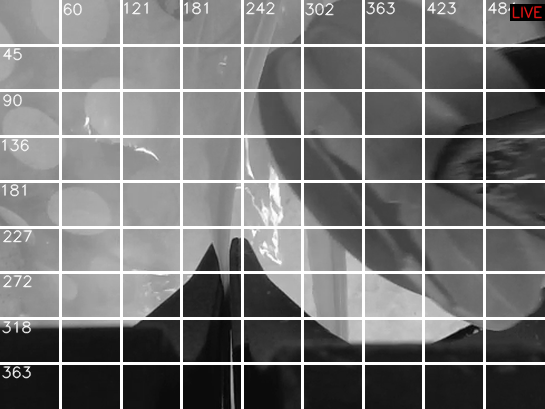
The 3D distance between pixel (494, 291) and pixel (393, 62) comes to 6 cm.
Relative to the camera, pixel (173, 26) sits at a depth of 28 cm.
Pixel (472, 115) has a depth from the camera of 12 cm.
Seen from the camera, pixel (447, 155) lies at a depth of 10 cm.
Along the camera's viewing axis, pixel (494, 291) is 12 cm out.
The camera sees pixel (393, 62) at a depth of 11 cm.
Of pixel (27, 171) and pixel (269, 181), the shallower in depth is pixel (27, 171).
